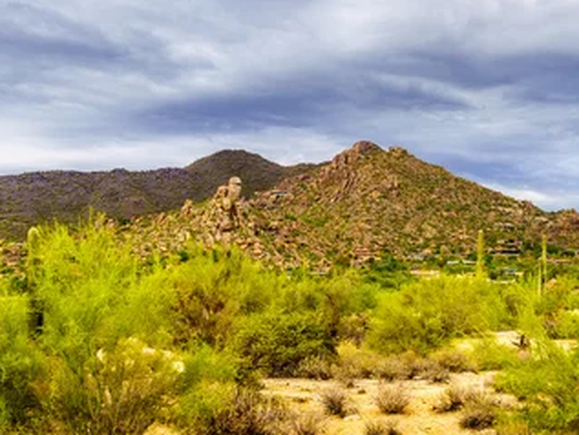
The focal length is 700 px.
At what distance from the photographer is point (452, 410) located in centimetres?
1564

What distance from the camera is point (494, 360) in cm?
1310

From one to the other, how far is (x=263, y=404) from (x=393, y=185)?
196ft

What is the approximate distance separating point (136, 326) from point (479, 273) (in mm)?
23273

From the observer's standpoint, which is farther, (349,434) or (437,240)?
(437,240)

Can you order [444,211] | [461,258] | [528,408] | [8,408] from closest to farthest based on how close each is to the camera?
[8,408]
[528,408]
[461,258]
[444,211]

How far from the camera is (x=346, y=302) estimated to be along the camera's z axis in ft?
88.1

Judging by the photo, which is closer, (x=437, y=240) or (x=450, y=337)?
(x=450, y=337)

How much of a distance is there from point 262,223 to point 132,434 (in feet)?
161

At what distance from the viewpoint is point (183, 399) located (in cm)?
1025

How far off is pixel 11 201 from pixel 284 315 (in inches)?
1790

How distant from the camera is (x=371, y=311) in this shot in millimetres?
27878

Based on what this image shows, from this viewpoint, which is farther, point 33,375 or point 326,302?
point 326,302

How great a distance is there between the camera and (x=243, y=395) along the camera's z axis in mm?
14388

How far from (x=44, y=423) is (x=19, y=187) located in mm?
62869

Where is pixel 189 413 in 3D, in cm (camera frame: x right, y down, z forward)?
(-149, 291, 1018)

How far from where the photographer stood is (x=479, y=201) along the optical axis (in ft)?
247

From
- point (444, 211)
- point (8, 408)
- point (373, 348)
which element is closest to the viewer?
point (8, 408)

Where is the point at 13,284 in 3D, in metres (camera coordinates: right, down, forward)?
(-4.43, 1.07, 11.09)

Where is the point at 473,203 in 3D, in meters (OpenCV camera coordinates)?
(19.33, -1.36, 74.45)

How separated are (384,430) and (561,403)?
3930mm

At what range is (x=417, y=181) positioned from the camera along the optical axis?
7497 centimetres

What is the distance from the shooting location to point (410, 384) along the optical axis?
19.0 m
